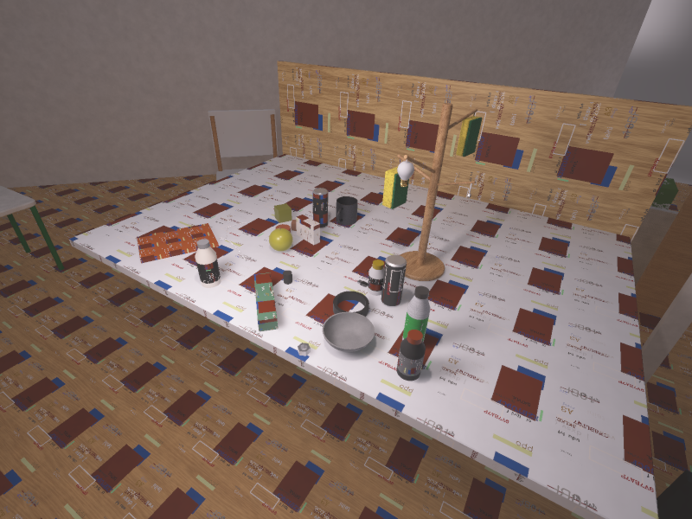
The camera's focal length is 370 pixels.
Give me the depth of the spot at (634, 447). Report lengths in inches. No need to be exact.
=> around 27in
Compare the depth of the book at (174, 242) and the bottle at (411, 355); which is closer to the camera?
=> the bottle
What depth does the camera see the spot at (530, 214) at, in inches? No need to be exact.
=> around 58in
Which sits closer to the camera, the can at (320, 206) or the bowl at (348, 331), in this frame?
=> the bowl
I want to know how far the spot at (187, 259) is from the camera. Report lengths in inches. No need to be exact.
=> around 44in
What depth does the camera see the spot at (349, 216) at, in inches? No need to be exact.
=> around 52in
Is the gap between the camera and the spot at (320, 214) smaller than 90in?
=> yes
